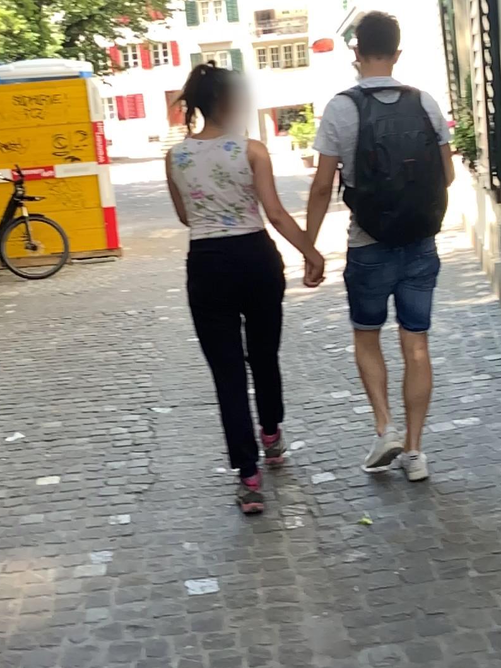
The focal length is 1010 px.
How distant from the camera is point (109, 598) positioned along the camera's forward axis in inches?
126

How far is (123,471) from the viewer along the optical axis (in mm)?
4391

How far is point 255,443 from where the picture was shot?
158 inches

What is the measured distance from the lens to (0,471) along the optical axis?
447 cm

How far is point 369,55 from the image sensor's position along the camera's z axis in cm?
352

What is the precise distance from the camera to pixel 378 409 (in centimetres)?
399

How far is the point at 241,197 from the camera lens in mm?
3764

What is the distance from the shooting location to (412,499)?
377 centimetres

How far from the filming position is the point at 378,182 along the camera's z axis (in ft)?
11.5

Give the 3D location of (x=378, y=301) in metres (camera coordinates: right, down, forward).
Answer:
(0.48, -0.12, 3.75)

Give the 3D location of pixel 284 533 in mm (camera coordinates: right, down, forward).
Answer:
(121, 699, 3612)
